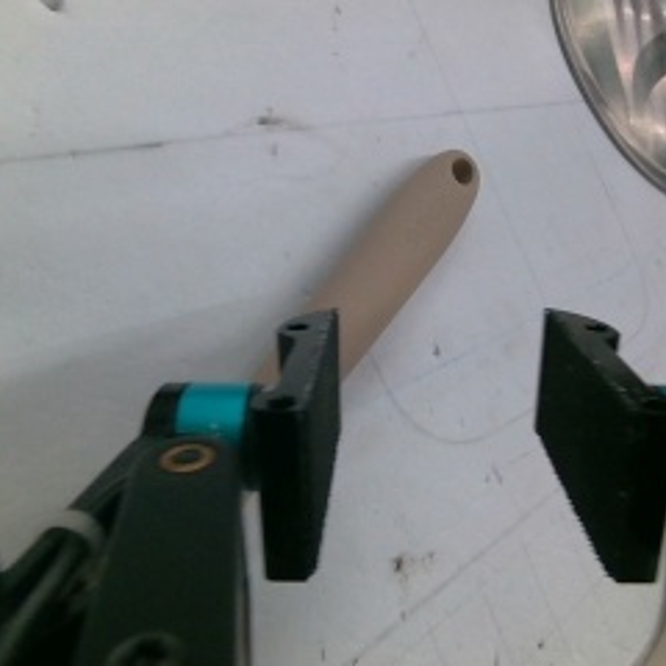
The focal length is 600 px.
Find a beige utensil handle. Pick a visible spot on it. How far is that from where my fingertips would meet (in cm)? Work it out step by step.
Where the fingertips would meet: at (434, 372), depth ≈ 11.4 cm
Beige utensil handle: at (398, 251), depth ≈ 16.1 cm
Ahead = object depth - fingertip depth = 16.1 - 11.4 = 4.7 cm
Right of the fingertips ≈ -0.6 cm
Down from the fingertips ≈ -2.9 cm
Distance = sqrt(ahead^2 + right^2 + down^2) = sqrt(4.7^2 + (-0.6)^2 + (-2.9)^2) = 5.6 cm
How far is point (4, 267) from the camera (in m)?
0.116
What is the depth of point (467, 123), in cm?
21.0
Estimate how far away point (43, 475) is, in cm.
11.0
